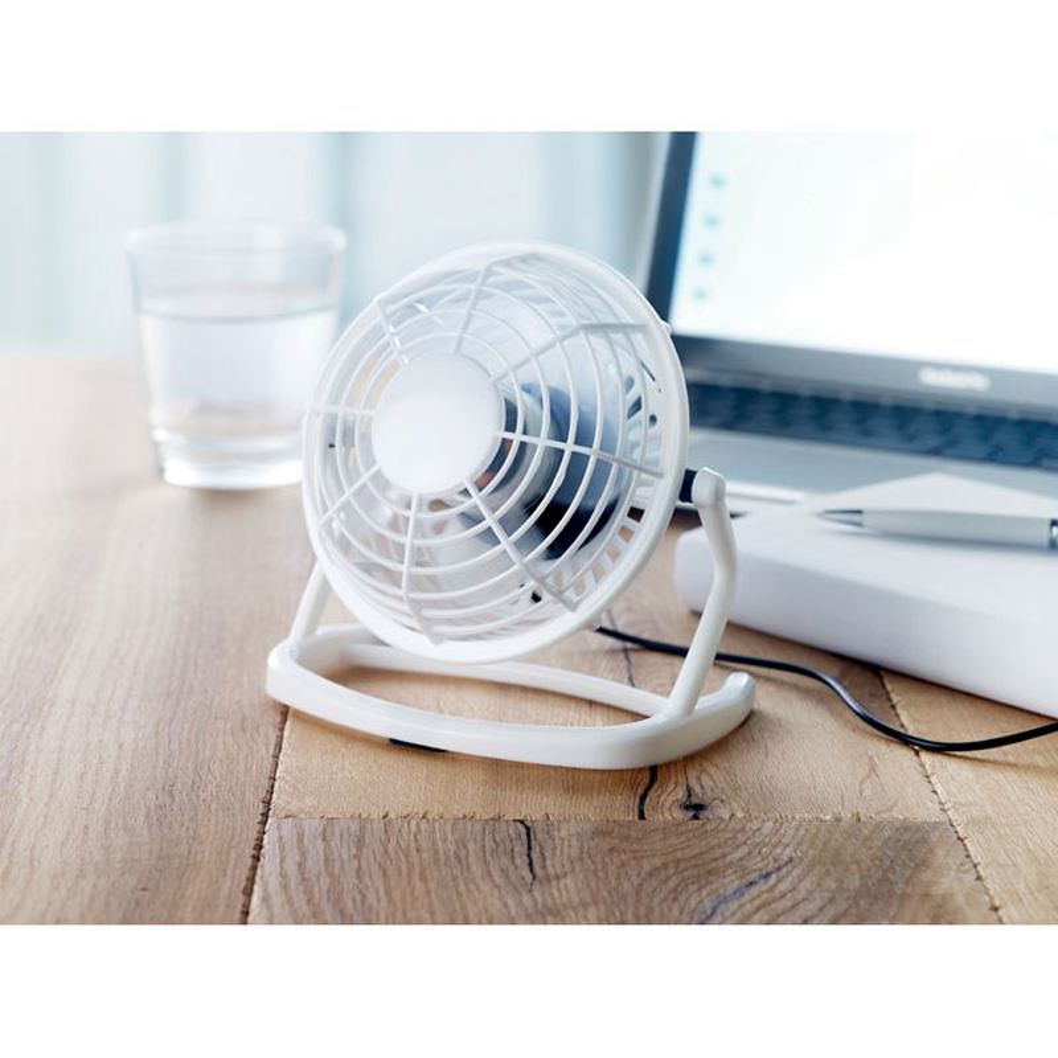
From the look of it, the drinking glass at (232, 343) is 76.4 cm from the camera.
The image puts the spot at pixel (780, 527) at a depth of 64.0 cm.
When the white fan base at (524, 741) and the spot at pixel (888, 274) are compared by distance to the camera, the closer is the white fan base at (524, 741).
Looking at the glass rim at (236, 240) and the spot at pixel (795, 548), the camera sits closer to the spot at pixel (795, 548).
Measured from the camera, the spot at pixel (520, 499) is 51.9 cm away.
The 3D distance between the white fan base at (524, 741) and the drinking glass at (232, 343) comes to 28.0 cm.
